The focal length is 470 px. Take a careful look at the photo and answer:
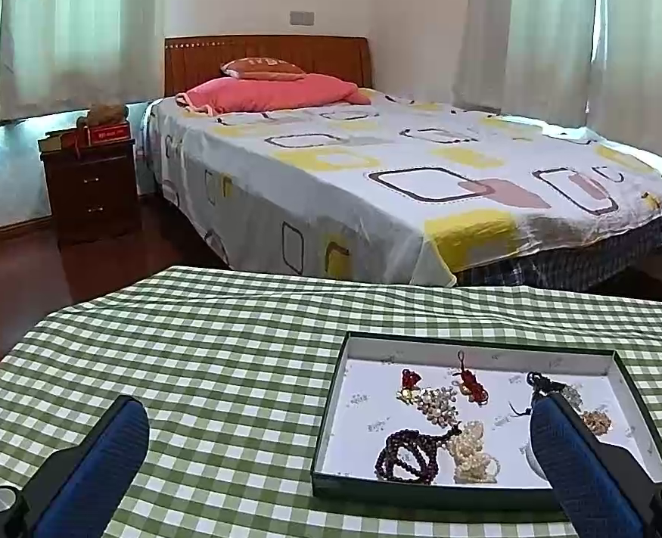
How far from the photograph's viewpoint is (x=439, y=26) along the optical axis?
7.821ft

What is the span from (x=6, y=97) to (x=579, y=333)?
246.5 cm

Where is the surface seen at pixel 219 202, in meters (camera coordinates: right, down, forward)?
(-0.358, -0.214, 1.465)

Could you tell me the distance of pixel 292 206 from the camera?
1050mm

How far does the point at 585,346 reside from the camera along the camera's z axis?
538 mm

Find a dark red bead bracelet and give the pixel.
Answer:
[408, 457]

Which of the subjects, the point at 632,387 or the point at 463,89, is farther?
the point at 463,89

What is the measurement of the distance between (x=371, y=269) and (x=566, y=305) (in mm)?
352

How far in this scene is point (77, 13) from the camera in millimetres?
1870

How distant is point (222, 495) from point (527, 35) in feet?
7.09

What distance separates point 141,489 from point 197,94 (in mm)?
2173

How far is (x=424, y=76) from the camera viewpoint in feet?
8.53

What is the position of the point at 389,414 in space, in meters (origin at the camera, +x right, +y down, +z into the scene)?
(0.059, 0.147, 0.454)

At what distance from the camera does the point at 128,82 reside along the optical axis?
215.3cm

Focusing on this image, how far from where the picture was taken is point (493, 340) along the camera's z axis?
1.828ft

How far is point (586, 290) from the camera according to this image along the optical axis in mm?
1128

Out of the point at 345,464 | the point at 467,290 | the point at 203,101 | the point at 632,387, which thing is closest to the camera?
the point at 345,464

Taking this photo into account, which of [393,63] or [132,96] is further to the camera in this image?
[393,63]
